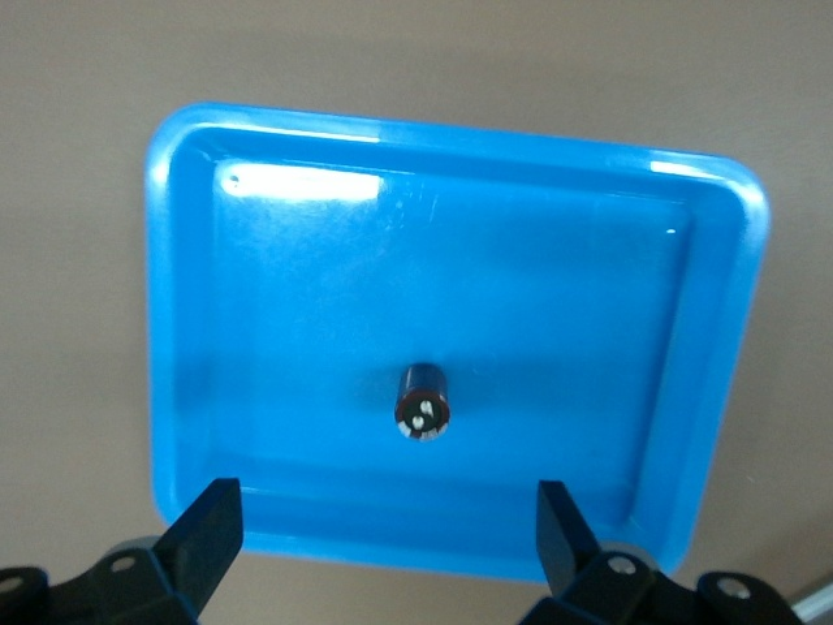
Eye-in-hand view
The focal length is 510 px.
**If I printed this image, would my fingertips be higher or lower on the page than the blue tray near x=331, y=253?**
lower

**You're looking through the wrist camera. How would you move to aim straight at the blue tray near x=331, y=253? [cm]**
left: 4.3 cm, then up: 8.8 cm

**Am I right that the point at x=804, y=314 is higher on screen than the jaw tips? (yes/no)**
yes

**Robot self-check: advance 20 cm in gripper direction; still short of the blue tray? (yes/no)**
no

